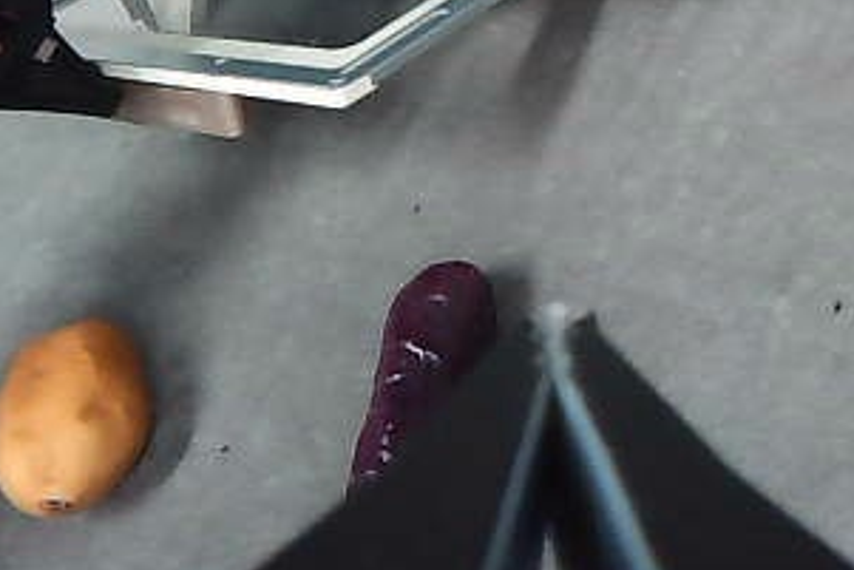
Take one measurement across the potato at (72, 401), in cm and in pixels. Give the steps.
Physical size: about 8.2 cm
Opposite edges: (72, 324), (72, 511)
Apparent size = 511 - 324 = 187 px
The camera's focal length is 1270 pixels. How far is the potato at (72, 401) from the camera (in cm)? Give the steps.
Depth = focal length * physical size / apparent size = 1270 * 8.2 / 187 = 55.7 cm
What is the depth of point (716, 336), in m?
0.506
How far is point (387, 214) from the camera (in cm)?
61.7
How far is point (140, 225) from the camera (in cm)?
68.3
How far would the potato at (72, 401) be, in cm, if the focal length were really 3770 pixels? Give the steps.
Depth = focal length * physical size / apparent size = 3770 * 8.2 / 187 = 165.3 cm
